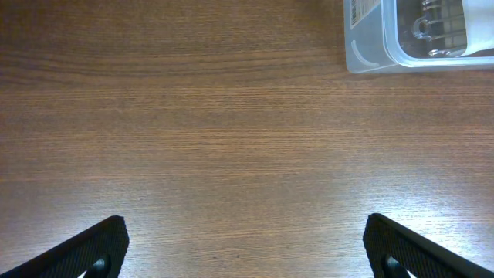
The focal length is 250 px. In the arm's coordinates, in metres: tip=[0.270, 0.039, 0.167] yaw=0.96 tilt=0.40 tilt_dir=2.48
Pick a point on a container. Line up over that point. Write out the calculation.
Container: at (405, 34)
Spot straight below the gripper: (243, 161)
Offset right in the picture ~ 0.175 m
Offset up in the picture ~ 0.140 m
Picture right, in the arm's axes = (cos(yaw), sin(yaw)) = (cos(0.96), sin(0.96)) = (0.574, 0.819)
Picture up, in the arm's axes = (-sin(yaw), cos(yaw)) = (-0.819, 0.574)
Move = offset right * picture right + offset up * picture up = 0.175 * (0.574, 0.819) + 0.140 * (-0.819, 0.574) = (-0.014, 0.224) m
Target = tip + move = (0.270, 0.039) + (-0.014, 0.224) = (0.256, 0.263) m
Distance to move = sqrt((-0.014)**2 + 0.224**2) = 0.224 m
Already lined up (within 0.02 m)? 0.224 >= 0.02, so no
